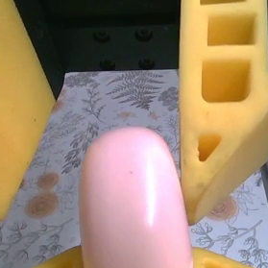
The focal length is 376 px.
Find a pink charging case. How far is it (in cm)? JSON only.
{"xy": [135, 236], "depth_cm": 6.1}
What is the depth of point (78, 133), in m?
0.546
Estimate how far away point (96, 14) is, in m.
0.134
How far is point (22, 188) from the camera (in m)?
0.465
